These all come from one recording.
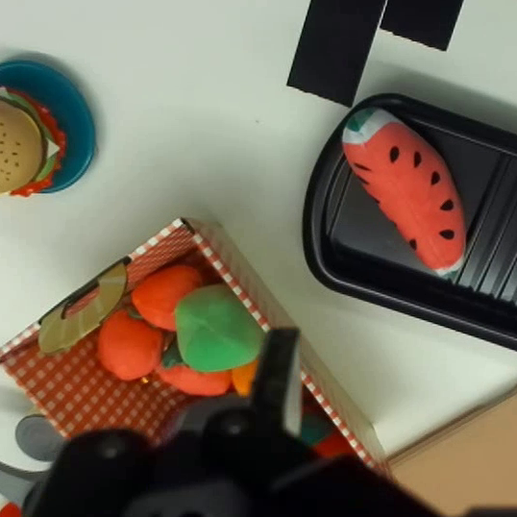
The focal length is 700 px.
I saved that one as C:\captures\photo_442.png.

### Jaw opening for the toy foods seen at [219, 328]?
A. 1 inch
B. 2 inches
B.

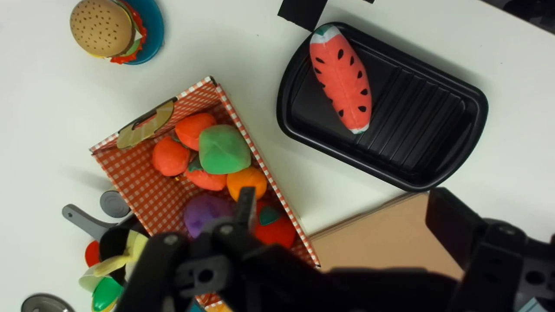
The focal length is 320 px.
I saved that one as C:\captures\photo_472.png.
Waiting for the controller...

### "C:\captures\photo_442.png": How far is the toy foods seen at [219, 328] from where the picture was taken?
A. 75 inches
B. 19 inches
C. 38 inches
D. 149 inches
B.

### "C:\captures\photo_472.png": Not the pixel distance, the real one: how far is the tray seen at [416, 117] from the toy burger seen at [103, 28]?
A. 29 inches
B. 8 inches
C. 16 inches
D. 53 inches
C.

